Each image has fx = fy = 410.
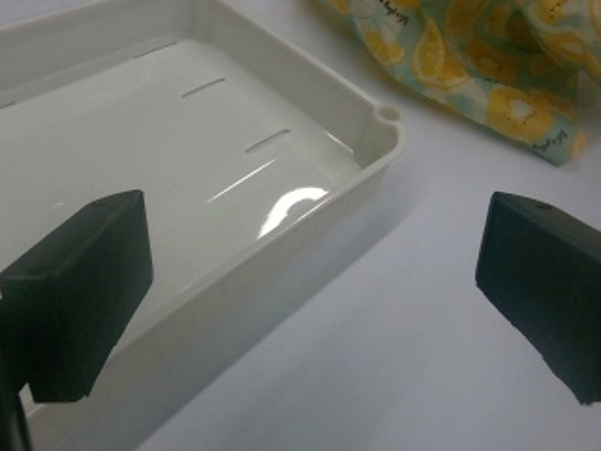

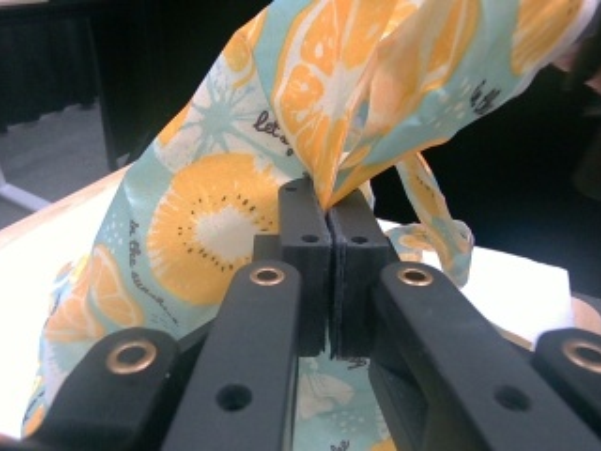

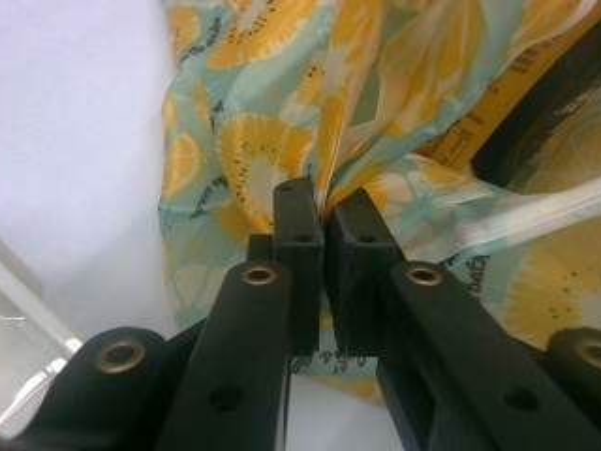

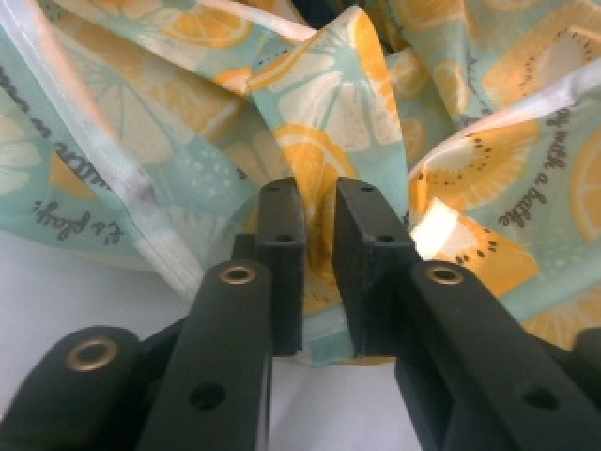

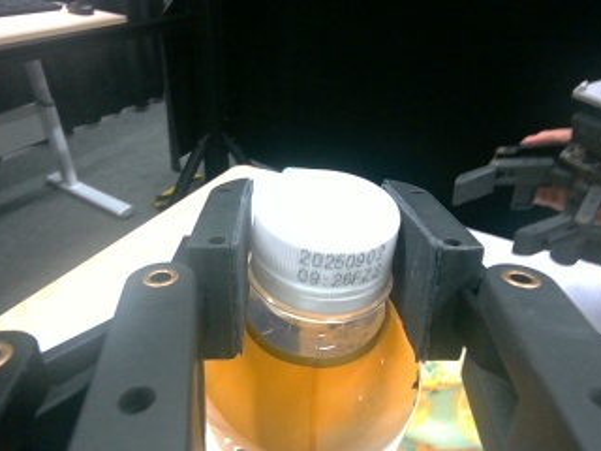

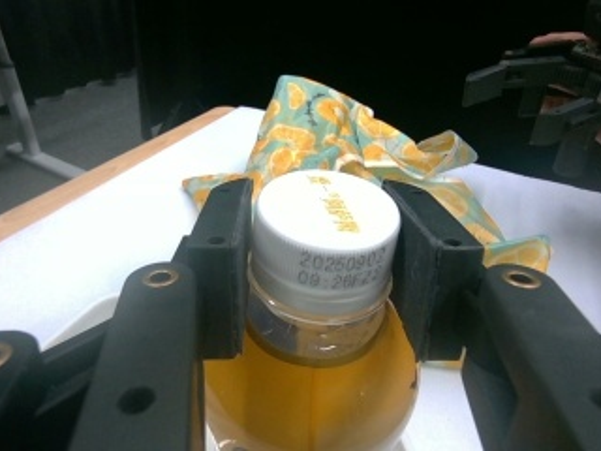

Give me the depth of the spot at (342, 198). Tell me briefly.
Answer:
9.8 centimeters.
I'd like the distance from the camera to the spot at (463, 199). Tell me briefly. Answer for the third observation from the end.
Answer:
About 11.1 centimeters.
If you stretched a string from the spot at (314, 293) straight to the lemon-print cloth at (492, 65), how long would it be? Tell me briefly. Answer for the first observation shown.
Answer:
Approximately 21.6 centimeters.
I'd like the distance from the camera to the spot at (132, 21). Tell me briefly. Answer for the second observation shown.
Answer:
I'd estimate 121.6 centimeters.
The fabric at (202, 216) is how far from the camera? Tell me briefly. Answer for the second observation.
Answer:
About 13.9 centimeters.
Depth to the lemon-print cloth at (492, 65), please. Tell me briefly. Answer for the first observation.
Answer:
29.0 centimeters, roughly.
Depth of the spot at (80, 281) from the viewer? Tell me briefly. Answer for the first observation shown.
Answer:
Its depth is about 6.9 centimeters.
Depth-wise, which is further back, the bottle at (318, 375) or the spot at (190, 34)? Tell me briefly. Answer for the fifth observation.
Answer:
The spot at (190, 34), I'd say.
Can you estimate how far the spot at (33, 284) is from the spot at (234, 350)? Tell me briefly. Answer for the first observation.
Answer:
Looks like 12.2 centimeters.
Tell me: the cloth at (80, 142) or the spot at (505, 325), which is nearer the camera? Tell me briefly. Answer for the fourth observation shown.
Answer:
Should be the spot at (505, 325).
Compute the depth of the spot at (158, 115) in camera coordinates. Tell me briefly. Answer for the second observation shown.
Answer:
Depth: 140.5 centimeters.
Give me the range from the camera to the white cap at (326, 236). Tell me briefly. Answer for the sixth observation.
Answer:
The white cap at (326, 236) sits about 8.5 centimeters away.
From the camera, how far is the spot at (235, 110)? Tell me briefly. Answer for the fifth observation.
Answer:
That's 151.0 centimeters.
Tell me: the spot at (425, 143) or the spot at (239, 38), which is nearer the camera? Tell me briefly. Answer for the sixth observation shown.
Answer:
The spot at (425, 143) is closer.
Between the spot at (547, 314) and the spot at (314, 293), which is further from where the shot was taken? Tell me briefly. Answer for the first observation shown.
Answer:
It would be the spot at (314, 293).
